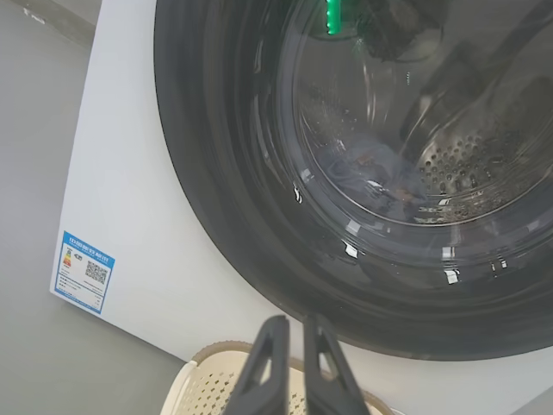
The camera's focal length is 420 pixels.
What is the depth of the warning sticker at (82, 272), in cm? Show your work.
Actual size ≈ 6.8 cm
Edges: (58, 266), (109, 279)
Size in pixels = √((109 − 58)² + (279 − 266)²) = 53 px
Distance = focal length × actual size / size in pixels = 420 × 6.8 / 53 = 53.9 cm
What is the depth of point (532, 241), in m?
0.39
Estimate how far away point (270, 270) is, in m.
0.41
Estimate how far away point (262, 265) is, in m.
0.41
